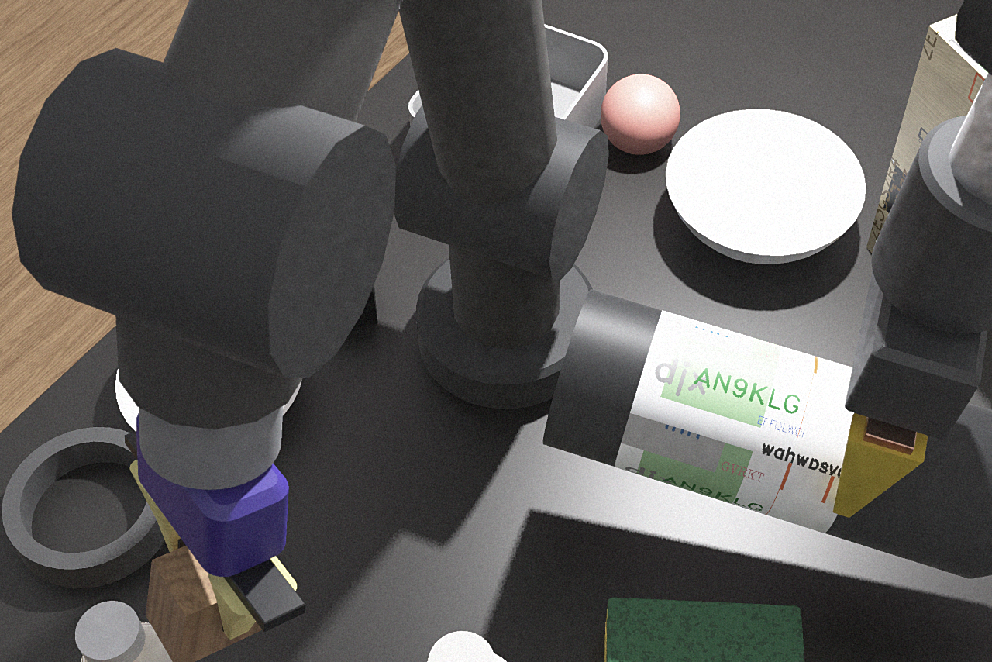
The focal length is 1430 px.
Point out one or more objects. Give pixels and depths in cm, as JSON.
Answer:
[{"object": "bowl", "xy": [765, 185], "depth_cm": 101.0}]

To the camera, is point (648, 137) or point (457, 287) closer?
point (457, 287)

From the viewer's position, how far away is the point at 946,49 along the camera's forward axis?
0.815 m

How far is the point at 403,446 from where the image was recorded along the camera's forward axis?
2.932 feet

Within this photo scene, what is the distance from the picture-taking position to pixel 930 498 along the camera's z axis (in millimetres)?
710

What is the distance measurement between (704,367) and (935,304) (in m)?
0.152

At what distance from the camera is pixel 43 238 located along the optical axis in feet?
1.528

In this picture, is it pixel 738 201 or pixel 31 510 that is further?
pixel 738 201

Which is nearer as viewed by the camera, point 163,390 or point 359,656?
point 163,390

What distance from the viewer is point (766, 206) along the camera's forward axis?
99.9 centimetres

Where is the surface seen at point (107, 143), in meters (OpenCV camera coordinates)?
(-0.123, -0.060, 0.454)

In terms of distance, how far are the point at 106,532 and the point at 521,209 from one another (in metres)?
0.323

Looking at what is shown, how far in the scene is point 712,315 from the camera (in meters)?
0.948

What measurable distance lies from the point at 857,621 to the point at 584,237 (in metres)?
0.270

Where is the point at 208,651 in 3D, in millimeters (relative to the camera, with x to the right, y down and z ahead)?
(-125, 139, 621)

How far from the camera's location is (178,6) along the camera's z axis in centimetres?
247.1

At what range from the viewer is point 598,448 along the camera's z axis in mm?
747

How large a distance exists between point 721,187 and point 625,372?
12.58 inches
